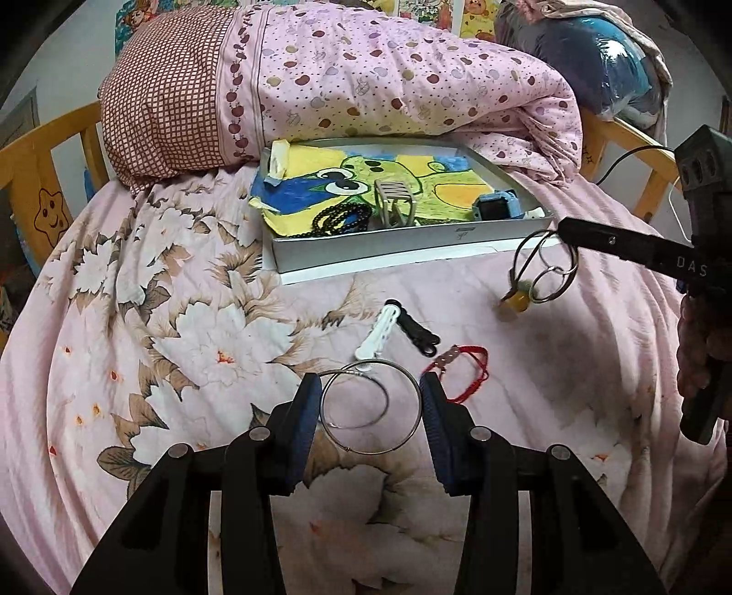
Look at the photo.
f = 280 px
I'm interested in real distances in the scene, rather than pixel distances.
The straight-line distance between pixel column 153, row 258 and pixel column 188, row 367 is 14.8 cm.
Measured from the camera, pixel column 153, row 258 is 22.4 cm away.
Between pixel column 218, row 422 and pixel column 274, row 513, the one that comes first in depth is pixel column 274, row 513.
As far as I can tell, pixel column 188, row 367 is 16.2 cm from the camera.
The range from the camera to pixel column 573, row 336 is 20.6 cm.
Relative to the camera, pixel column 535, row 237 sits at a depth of 31.0 cm.
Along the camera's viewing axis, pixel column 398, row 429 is 15.1 cm out.
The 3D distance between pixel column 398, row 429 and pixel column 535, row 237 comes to 30.2 cm.
